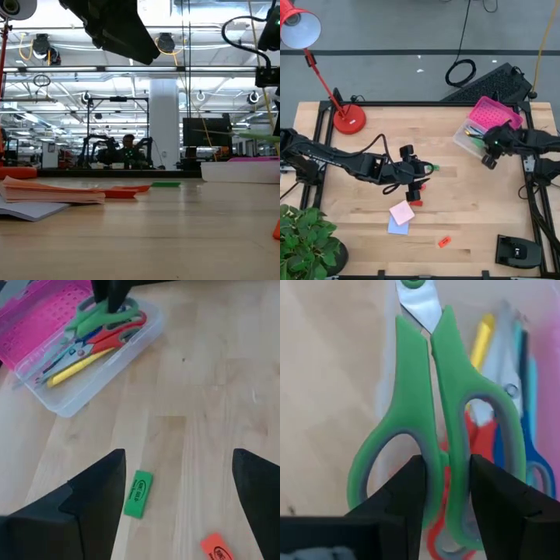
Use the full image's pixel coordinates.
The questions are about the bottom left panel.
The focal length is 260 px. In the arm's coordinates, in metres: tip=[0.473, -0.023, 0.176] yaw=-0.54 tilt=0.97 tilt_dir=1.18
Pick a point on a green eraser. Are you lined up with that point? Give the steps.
Green eraser: at (138, 493)
Spot straight below the gripper: (208, 536)
Offset right in the image: about -0.070 m
Offset up in the image: about 0.045 m
Image right, in the arm's axes = (cos(yaw), sin(yaw)) = (cos(-0.54), sin(-0.54)) = (0.858, -0.514)
Image up, in the arm's axes = (-sin(yaw), cos(yaw)) = (0.514, 0.858)
Move = offset right * image right + offset up * image up = -0.070 * (0.858, -0.514) + 0.045 * (0.514, 0.858) = (-0.037, 0.075) m
Target = tip + move = (0.473, -0.023) + (-0.037, 0.075) = (0.436, 0.052) m
Distance to move = sqrt((-0.037)^2 + 0.075^2) = 0.084 m
Lined up (within 0.02 m)? 0.084 >= 0.02, so no
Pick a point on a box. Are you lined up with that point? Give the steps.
Box: at (138, 340)
Spot straight below the gripper: (208, 536)
Offset right in the image: about -0.068 m
Offset up in the image: about 0.253 m
Image right, in the arm's axes = (cos(yaw), sin(yaw)) = (cos(-0.54), sin(-0.54)) = (0.858, -0.514)
Image up, in the arm's axes = (-sin(yaw), cos(yaw)) = (0.514, 0.858)
Move = offset right * image right + offset up * image up = -0.068 * (0.858, -0.514) + 0.253 * (0.514, 0.858) = (0.072, 0.252) m
Target = tip + move = (0.473, -0.023) + (0.072, 0.252) = (0.545, 0.229) m
Distance to move = sqrt(0.072^2 + 0.252^2) = 0.262 m
Lined up (within 0.02 m)? 0.262 >= 0.02, so no
